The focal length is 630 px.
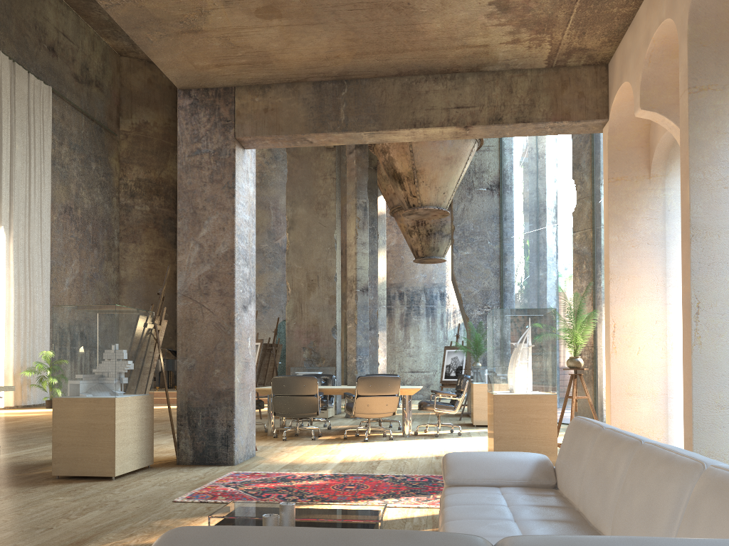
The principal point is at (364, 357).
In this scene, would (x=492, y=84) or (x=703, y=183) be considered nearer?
(x=703, y=183)

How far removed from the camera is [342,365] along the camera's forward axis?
68.3 feet

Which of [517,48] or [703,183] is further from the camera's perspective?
[517,48]

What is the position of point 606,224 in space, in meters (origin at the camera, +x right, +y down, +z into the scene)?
(2.33, -1.29, 6.03)

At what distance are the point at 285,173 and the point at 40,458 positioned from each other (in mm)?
15616

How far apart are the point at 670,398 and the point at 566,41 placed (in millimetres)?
21980

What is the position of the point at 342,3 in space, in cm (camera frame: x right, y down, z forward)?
(-18, -279, 493)

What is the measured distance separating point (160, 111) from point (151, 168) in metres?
2.12

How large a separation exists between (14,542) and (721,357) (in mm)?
4392

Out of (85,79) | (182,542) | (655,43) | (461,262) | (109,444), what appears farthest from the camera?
(85,79)

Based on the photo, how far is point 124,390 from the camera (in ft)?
178

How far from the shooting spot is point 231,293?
633 cm

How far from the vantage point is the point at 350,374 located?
12398 millimetres

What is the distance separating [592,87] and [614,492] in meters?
4.96

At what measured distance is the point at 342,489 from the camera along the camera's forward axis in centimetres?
498

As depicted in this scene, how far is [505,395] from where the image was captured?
598 centimetres

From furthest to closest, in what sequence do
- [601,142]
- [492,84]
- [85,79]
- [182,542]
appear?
1. [601,142]
2. [85,79]
3. [492,84]
4. [182,542]

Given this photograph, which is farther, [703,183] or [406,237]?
[406,237]

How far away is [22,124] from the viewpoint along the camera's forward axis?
15867mm

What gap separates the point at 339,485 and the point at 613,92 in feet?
14.2

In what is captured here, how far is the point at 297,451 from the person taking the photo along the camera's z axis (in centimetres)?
740

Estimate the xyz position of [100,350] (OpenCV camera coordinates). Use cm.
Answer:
(-1796, -45, 4248)

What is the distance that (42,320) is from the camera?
16.6 metres
